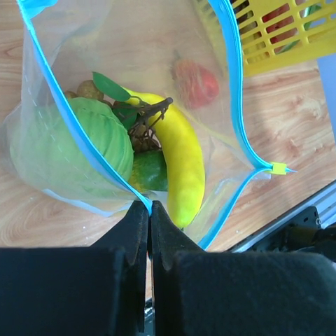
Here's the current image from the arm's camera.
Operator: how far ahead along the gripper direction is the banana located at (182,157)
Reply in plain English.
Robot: Counting only the direction the gripper points, the banana located at (182,157) is ahead of the jaw tips by 0.082 m.
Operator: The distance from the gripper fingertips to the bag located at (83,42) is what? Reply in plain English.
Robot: Measured at the fingertips, my distance to the bag located at (83,42) is 0.289 m.
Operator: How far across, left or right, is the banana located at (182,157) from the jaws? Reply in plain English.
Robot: Relative to the jaws, the side-to-side position of the banana located at (182,157) is 0.027 m to the right.
